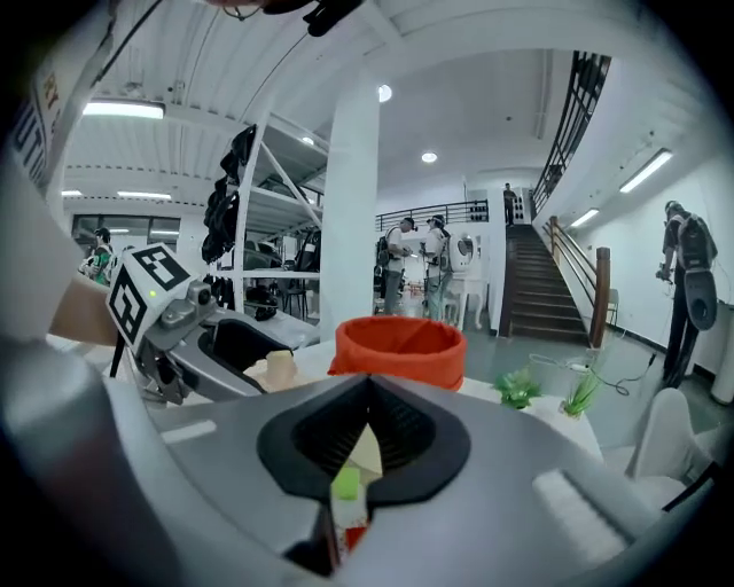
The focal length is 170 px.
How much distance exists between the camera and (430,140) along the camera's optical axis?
4386mm

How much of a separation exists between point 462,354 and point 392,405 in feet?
0.46

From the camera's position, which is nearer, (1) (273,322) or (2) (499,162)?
(1) (273,322)

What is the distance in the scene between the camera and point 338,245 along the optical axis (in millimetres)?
915

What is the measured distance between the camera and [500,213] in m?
2.02

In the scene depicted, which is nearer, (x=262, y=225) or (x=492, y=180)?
(x=262, y=225)

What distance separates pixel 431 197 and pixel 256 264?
657.5 cm

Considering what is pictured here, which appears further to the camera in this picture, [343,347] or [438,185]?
[438,185]

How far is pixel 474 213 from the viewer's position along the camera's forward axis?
5.54 meters

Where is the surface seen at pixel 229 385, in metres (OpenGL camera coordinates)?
(-0.110, -0.076, -0.103)

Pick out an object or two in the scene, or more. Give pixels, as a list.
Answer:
- red block [353, 534]
- green block [343, 487]
- orange bucket [399, 351]

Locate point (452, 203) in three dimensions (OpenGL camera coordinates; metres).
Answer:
(3.008, 3.146, -5.621)

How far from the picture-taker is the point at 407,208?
6238 mm

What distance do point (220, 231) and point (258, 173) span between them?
33.77 inches

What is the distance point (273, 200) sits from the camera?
831mm

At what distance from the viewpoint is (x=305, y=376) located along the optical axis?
15.69 inches

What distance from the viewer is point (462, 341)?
19.4cm

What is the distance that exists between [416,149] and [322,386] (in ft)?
23.05
